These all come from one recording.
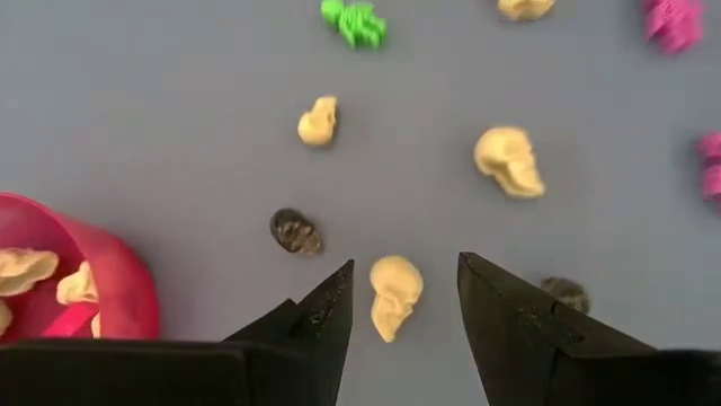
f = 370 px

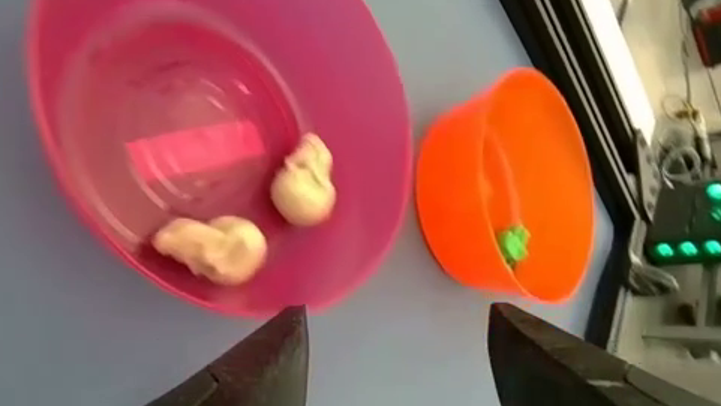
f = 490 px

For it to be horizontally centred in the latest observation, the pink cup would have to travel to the right.
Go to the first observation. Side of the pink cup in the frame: left.
